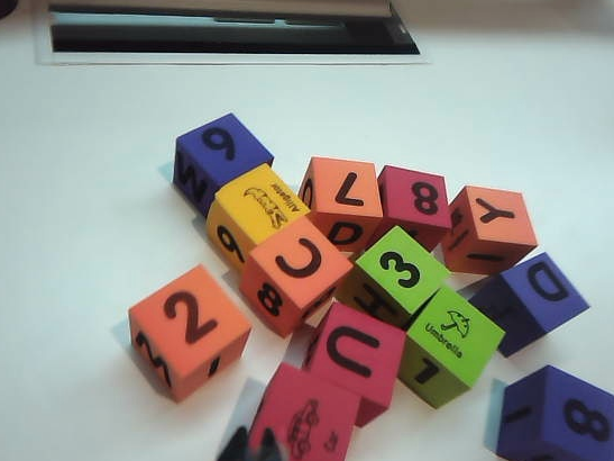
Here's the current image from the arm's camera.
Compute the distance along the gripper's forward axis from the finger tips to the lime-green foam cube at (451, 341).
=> Still 19.1 cm.
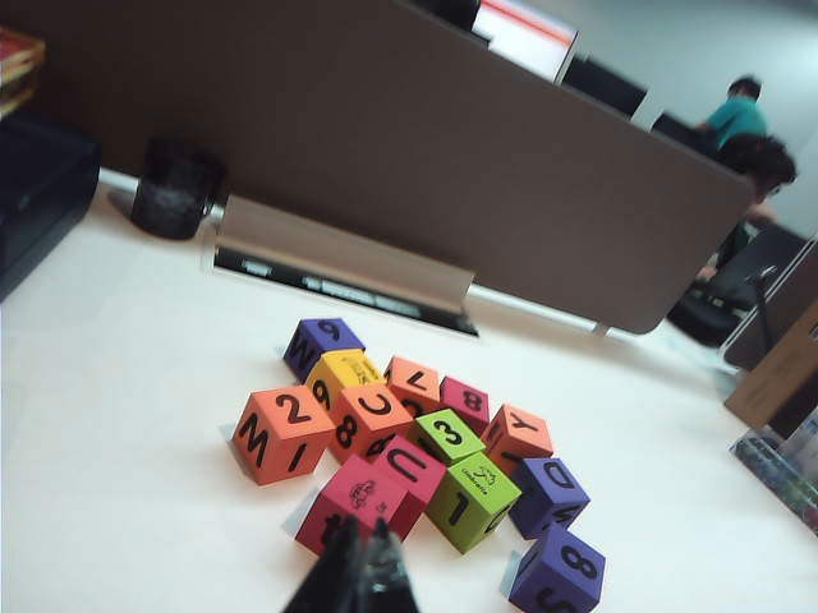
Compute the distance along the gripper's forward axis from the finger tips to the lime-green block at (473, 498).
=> Still 26.5 cm.
